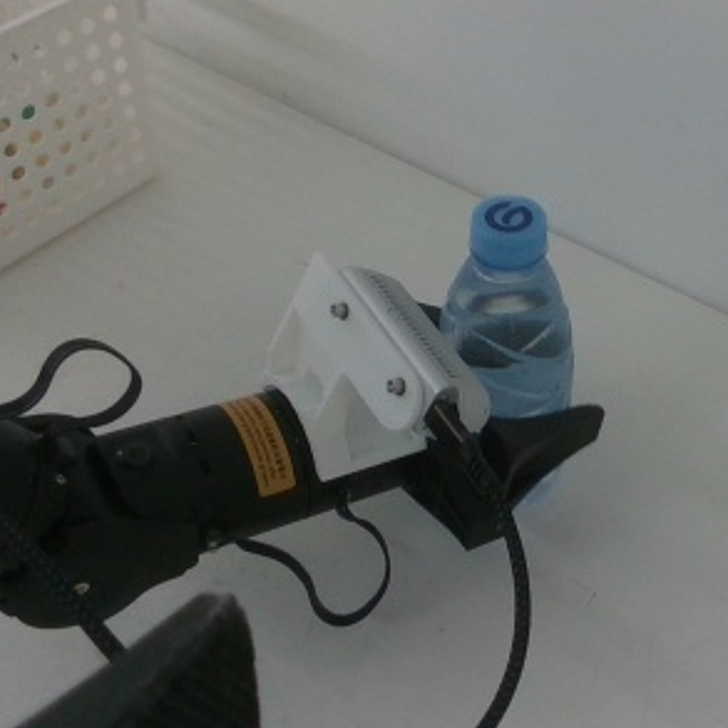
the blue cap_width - 2.8 cm.
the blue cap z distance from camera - 43.2 cm.
